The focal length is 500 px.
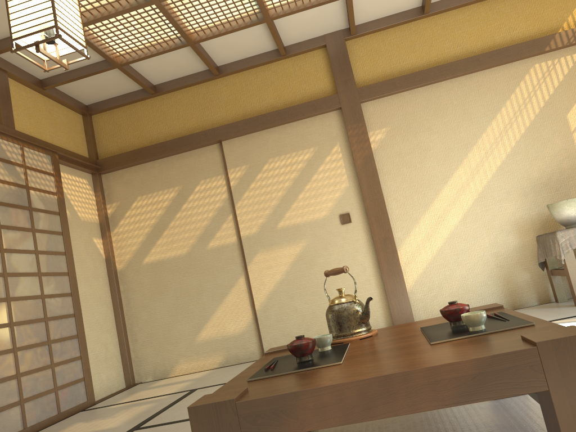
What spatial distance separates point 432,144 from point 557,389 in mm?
3861

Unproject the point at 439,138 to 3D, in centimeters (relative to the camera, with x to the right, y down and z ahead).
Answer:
(144, -74, 476)

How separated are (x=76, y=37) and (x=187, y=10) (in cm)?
209

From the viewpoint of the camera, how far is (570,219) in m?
4.00

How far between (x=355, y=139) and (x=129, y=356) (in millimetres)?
3141

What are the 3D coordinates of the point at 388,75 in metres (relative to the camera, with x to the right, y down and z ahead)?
(0.99, -1.38, 4.91)

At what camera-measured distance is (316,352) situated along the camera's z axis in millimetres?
1798

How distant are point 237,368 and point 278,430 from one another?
339cm

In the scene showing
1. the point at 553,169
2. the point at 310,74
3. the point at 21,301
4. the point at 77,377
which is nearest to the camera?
the point at 21,301

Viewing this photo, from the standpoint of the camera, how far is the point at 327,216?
4880 millimetres

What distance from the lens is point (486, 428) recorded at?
1.67 meters

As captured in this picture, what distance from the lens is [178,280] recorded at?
5.12 metres

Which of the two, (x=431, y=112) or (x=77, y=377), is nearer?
(x=77, y=377)

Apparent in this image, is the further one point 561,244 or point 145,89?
point 145,89

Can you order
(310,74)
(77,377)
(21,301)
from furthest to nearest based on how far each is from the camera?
(310,74) → (77,377) → (21,301)

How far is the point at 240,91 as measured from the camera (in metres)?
5.18

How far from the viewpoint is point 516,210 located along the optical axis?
4565 mm

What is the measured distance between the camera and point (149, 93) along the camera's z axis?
5292mm

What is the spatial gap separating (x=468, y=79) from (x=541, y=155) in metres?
0.98

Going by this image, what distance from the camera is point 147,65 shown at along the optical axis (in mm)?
4853

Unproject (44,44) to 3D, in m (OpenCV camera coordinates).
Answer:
(-1.05, -0.74, 2.16)

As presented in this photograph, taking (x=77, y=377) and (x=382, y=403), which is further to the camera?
(x=77, y=377)

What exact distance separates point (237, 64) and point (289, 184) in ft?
4.47
